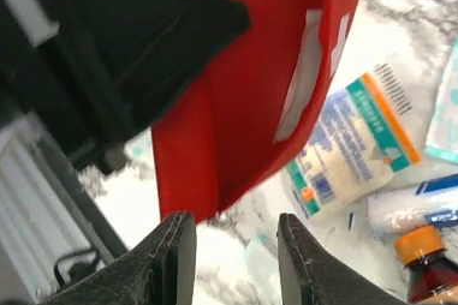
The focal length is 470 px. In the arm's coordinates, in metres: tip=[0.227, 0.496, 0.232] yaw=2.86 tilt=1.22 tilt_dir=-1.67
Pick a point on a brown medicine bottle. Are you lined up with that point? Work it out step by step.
Brown medicine bottle: at (439, 280)
Going straight down, the gripper lands at: (384, 271)
Gap right in the image ~ 0.039 m
Gap up in the image ~ -0.010 m
Image right, in the arm's axes = (cos(yaw), sin(yaw)) = (cos(2.86), sin(2.86)) = (-0.961, 0.278)
Image up, in the arm's axes = (-sin(yaw), cos(yaw)) = (-0.278, -0.961)
Move = gap right * image right + gap up * image up = 0.039 * (-0.961, 0.278) + (-0.010) * (-0.278, -0.961) = (-0.035, 0.020) m
Target = tip + move = (0.227, 0.496) + (-0.035, 0.020) = (0.192, 0.516) m
Distance to move = sqrt((-0.035)**2 + 0.020**2) = 0.040 m
Lined up (within 0.02 m)? 0.040 >= 0.02, so no
